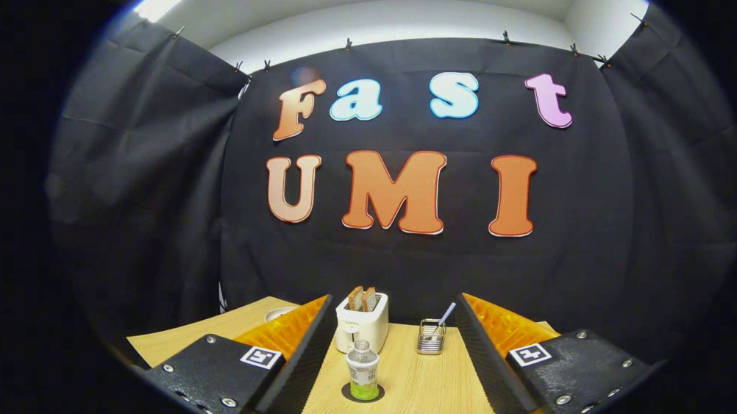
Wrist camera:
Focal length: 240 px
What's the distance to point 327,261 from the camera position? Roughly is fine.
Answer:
0.83 meters.
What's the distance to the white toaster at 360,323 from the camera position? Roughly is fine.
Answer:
0.50 meters.
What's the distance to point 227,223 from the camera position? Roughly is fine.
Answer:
1.04 meters.
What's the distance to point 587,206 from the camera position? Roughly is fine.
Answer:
0.54 meters.
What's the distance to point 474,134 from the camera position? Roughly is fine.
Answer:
0.67 meters.
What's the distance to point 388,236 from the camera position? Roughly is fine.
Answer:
0.74 meters.
